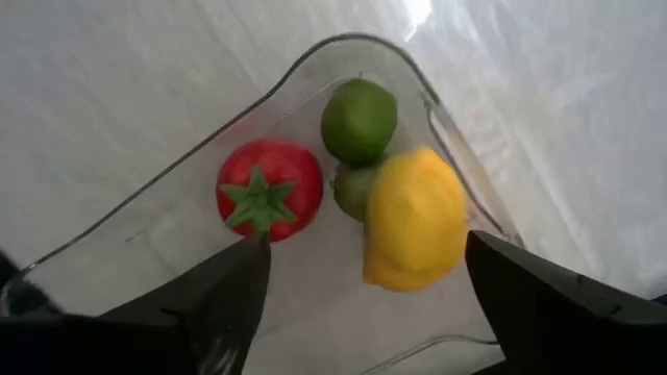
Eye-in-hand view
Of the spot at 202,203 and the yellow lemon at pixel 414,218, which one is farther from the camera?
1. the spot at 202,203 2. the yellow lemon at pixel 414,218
1.
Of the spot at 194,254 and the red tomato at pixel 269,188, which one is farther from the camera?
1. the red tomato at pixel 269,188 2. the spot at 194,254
2.
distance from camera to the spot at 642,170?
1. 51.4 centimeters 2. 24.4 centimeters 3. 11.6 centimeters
2.
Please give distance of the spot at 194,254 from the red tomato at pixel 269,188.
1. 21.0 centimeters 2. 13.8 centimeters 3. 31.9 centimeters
2.
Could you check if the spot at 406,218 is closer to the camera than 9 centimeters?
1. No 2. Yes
1.
